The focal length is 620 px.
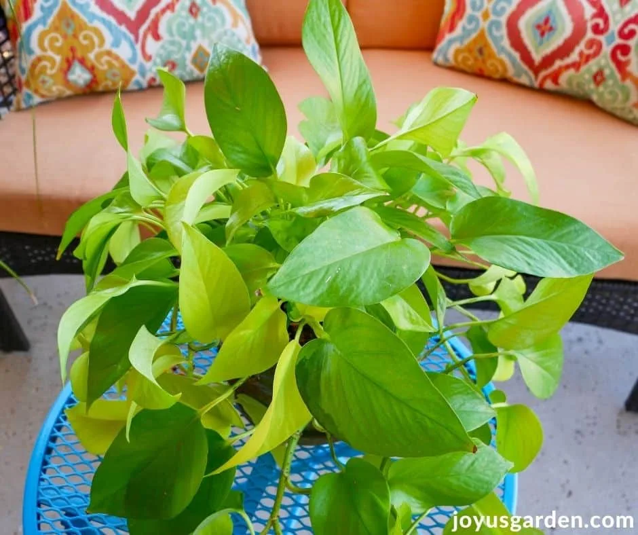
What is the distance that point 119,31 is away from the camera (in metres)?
1.23

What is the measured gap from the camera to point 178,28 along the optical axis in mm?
1275

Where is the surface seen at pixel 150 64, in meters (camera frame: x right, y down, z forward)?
(-0.35, -0.42, 1.28)

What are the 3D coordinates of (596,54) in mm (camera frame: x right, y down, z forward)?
(552, -423, 1229)

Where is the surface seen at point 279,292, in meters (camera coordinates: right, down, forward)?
(-0.02, 0.01, 0.33)

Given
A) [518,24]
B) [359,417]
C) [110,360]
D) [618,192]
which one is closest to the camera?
[359,417]

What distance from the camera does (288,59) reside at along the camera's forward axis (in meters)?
1.51

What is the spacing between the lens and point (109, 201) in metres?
0.67

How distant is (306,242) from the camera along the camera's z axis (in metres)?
0.35

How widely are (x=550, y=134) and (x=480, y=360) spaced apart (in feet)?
2.60

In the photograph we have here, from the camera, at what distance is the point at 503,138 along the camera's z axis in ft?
1.98

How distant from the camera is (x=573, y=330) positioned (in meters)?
1.46

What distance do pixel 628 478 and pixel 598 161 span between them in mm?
610

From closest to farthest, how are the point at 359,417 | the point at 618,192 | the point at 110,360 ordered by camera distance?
the point at 359,417
the point at 110,360
the point at 618,192

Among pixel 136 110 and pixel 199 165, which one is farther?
pixel 136 110

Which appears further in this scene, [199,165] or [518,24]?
[518,24]

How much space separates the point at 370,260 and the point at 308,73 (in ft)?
3.81

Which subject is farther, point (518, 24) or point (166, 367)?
point (518, 24)

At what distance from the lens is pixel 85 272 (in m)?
0.56

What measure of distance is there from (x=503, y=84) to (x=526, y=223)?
1.08 m

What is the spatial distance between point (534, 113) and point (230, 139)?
1012 millimetres

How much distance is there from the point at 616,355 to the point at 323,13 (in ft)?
3.97

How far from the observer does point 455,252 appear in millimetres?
458
